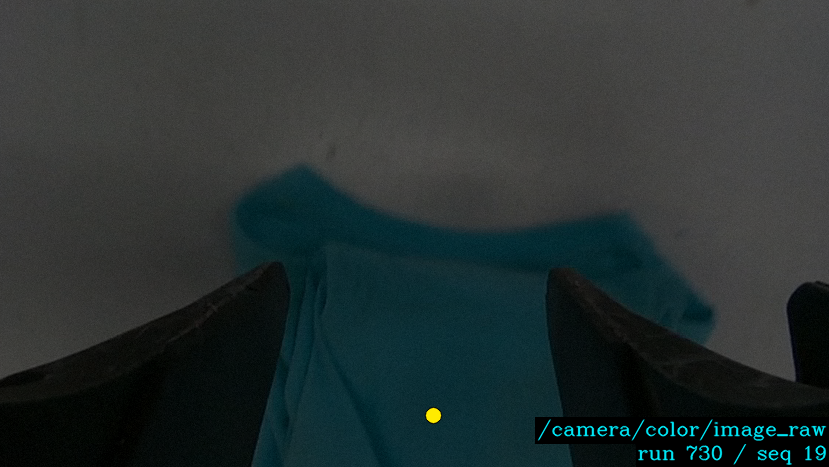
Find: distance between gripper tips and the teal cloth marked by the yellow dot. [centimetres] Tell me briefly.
I estimate 13.1 centimetres.
